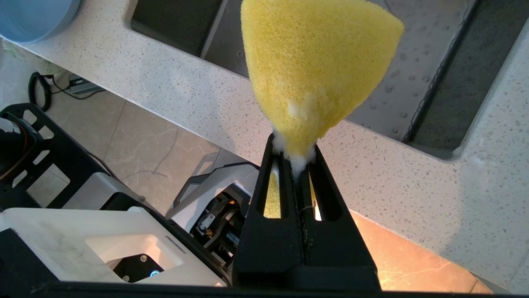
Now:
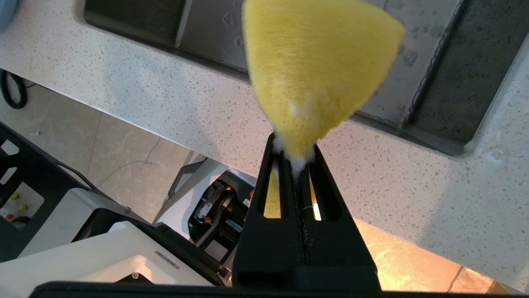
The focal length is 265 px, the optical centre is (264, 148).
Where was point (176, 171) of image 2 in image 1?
[182, 183]
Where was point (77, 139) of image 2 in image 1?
[91, 145]
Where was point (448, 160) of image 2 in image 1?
[438, 161]
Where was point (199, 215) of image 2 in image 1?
[201, 226]
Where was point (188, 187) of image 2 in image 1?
[193, 197]
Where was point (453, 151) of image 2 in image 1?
[443, 156]
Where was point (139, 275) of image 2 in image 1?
[148, 258]
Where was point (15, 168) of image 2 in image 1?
[48, 151]
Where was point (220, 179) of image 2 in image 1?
[225, 191]
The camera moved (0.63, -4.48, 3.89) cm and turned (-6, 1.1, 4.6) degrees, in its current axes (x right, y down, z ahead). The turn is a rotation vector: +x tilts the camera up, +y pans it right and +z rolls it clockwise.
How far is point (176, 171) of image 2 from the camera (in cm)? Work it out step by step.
Same point in image 1: (182, 183)
Lens distortion: small
Corrected for the turn = (182, 183) rotated by (6, -1.1, -4.6) degrees = (179, 162)
Shift in y = 162 - 171 = -9 px, too small to triangulate
Estimated depth ≈ 139.4 cm
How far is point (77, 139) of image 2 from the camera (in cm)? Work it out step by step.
Same point in image 1: (91, 145)
Lens distortion: small
Corrected for the turn = (91, 145) rotated by (6, -1.1, -4.6) degrees = (82, 131)
Shift in y = 131 - 139 = -8 px, too small to triangulate
Estimated depth ≈ 153.0 cm
